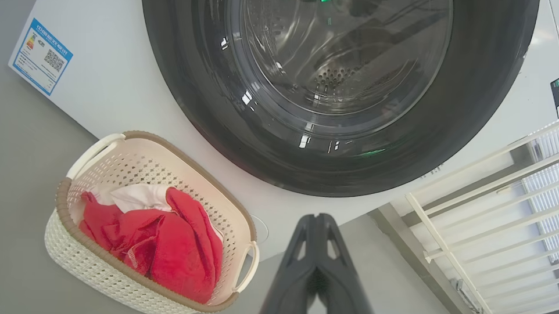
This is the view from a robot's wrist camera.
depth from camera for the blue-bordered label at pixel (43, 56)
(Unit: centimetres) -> 42.6 cm
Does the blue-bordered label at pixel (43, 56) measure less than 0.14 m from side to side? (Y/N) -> Y
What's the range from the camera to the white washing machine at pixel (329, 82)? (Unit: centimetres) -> 46.3 cm
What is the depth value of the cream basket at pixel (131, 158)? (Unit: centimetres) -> 49.2 cm
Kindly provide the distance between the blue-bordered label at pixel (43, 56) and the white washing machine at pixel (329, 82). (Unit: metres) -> 0.462 m
